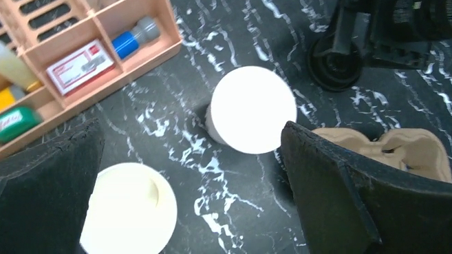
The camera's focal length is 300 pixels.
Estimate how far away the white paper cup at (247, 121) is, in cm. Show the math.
True span ≈ 8.8 cm
Opposite edges: (236, 149), (269, 70)
Apparent span = √((269 - 236)² + (149 - 70)²) = 86 px
Distance from the camera = focal length · true span / apparent span = 300 · 8.8 / 86 = 30.7 cm
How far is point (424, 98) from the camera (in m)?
0.461
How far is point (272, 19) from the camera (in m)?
0.449
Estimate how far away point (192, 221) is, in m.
0.373
